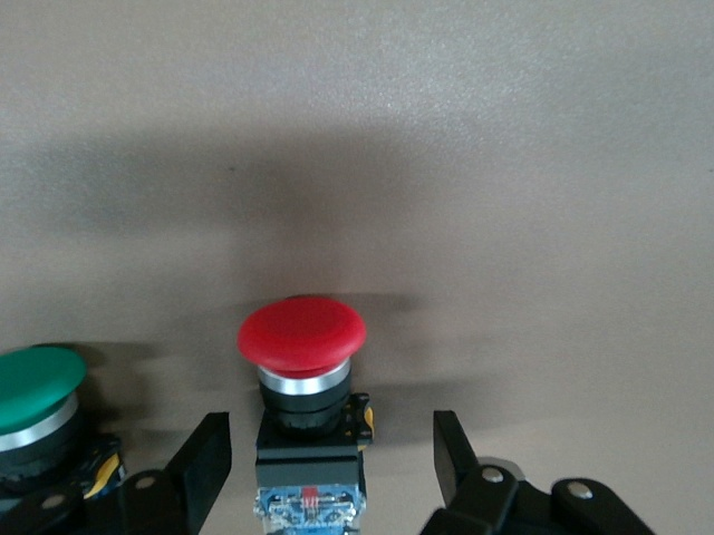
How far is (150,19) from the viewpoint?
4.86 inches

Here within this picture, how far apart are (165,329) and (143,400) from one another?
0.106 ft

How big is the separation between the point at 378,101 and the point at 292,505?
0.135m

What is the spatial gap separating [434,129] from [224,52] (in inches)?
2.64

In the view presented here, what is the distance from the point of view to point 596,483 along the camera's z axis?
0.334 ft

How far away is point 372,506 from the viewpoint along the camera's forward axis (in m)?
0.182

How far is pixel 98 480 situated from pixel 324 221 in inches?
4.71

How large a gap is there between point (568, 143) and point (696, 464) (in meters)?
0.149

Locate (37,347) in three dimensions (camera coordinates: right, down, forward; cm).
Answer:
(-11.6, 2.8, 15.4)

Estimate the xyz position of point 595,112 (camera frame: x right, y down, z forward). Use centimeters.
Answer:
(7.4, -5.0, 13.5)

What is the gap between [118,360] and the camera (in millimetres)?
157

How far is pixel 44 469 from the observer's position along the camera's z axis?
14.1 centimetres

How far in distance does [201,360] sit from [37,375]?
51 mm

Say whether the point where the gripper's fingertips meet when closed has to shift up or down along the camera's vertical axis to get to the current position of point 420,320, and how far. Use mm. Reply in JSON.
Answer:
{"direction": "up", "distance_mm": 41}

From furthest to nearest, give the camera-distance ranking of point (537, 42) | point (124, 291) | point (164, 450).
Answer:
point (164, 450) > point (124, 291) > point (537, 42)

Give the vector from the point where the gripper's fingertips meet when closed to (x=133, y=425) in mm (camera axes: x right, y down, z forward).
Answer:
(-77, 1, 2)

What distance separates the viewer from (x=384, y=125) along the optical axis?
134 millimetres

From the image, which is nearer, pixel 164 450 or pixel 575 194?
pixel 575 194

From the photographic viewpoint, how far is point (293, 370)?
12.8cm

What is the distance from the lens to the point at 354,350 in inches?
5.29

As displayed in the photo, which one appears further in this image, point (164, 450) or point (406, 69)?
point (164, 450)

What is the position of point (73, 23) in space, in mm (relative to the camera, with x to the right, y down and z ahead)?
(-82, -71, 123)

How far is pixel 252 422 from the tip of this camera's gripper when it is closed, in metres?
0.031

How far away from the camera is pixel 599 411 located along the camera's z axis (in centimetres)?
17.0

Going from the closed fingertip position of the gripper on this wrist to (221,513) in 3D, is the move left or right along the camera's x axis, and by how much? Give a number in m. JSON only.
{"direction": "left", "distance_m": 0.048}

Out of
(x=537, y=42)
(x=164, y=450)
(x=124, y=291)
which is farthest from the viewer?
(x=164, y=450)
